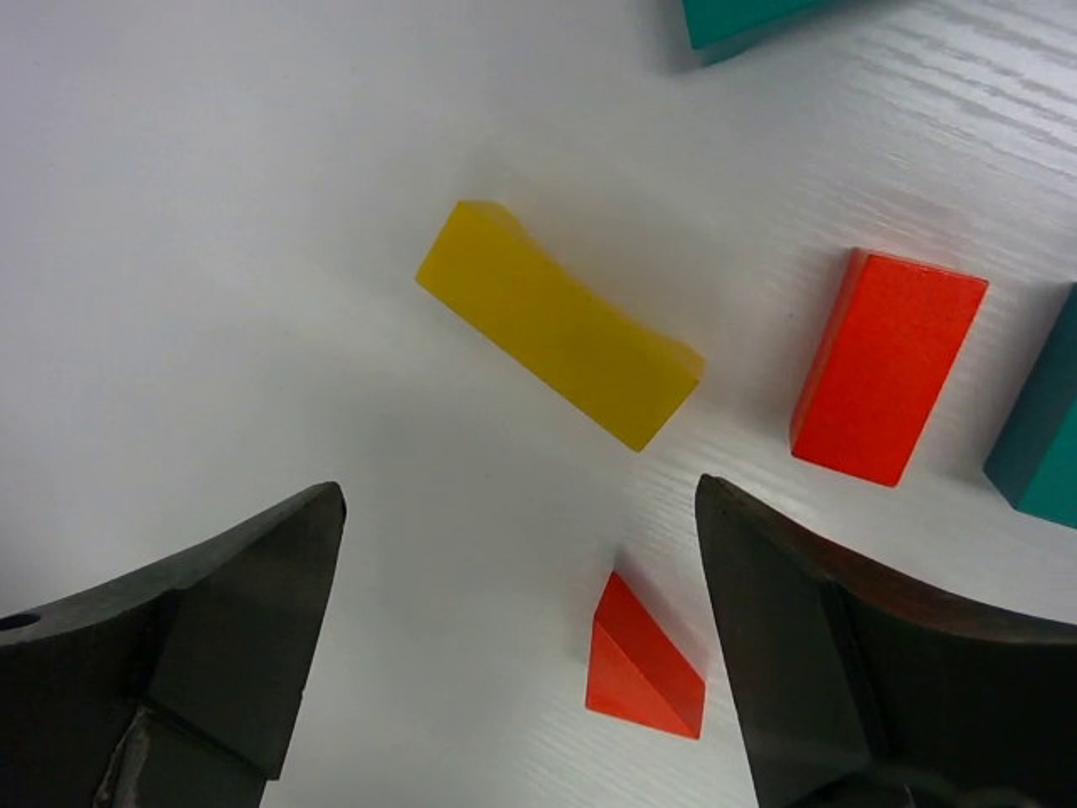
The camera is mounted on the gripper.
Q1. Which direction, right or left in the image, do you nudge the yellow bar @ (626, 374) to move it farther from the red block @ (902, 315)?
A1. left

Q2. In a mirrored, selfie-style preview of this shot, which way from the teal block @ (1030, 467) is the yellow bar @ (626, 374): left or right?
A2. right

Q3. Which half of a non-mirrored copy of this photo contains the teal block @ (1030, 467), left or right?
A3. right

